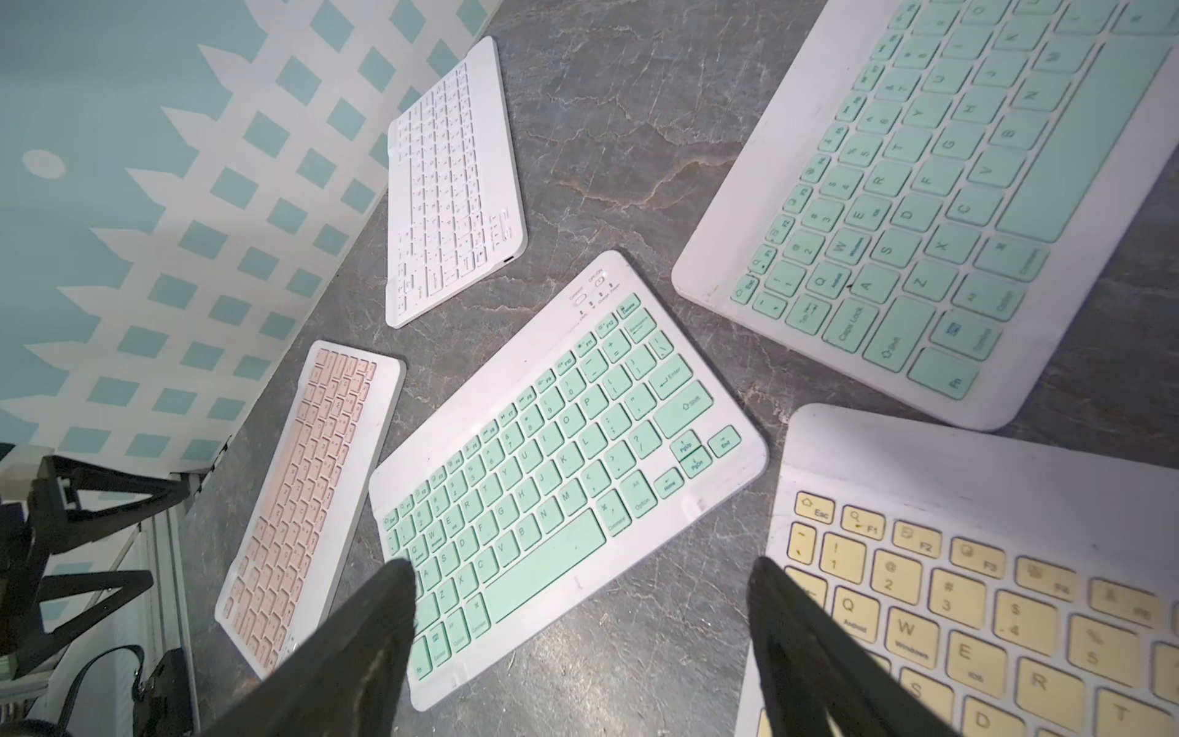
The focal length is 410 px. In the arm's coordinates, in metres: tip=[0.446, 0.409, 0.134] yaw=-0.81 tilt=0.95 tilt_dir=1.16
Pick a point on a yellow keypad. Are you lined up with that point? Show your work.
Yellow keypad: pixel (976, 661)
Spot straight below the gripper: (702, 564)
Offset right in the picture ~ 0.090 m
Offset up in the picture ~ -0.025 m
Picture right, in the arm's axes = (cos(yaw), sin(yaw)) = (cos(-0.81), sin(-0.81)) = (0.689, -0.724)
Picture up, in the arm's axes = (-sin(yaw), cos(yaw)) = (0.724, 0.689)
Move = offset right * picture right + offset up * picture up = 0.090 * (0.689, -0.724) + (-0.025) * (0.724, 0.689) = (0.044, -0.082) m
Target = tip + move = (0.446, 0.409) + (0.044, -0.082) = (0.490, 0.327) m
Distance to move = sqrt(0.044**2 + (-0.082)**2) = 0.093 m
Lined up (within 0.02 m)? 0.093 >= 0.02, so no
